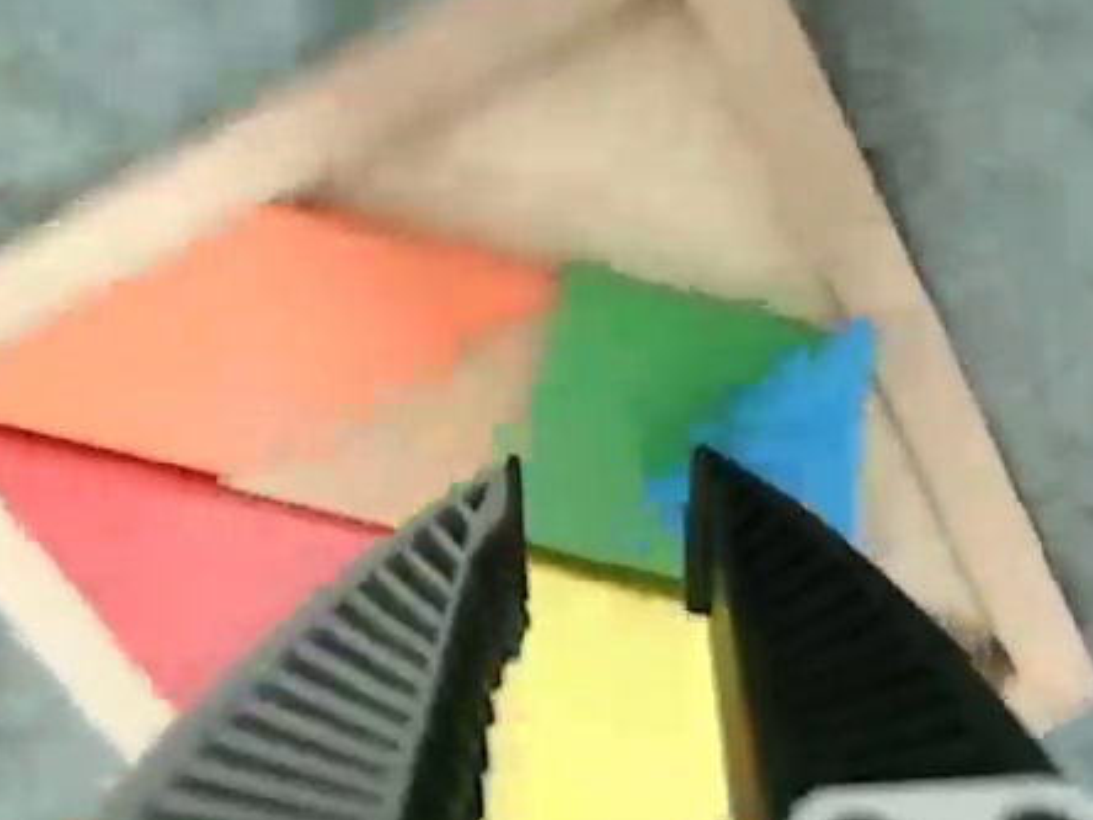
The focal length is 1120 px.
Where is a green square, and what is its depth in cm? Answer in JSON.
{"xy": [646, 358], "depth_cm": 13.5}
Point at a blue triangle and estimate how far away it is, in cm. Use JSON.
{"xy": [793, 429], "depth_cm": 13.2}
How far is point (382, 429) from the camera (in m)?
0.139
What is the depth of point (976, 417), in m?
0.138
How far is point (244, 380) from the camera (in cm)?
13.6
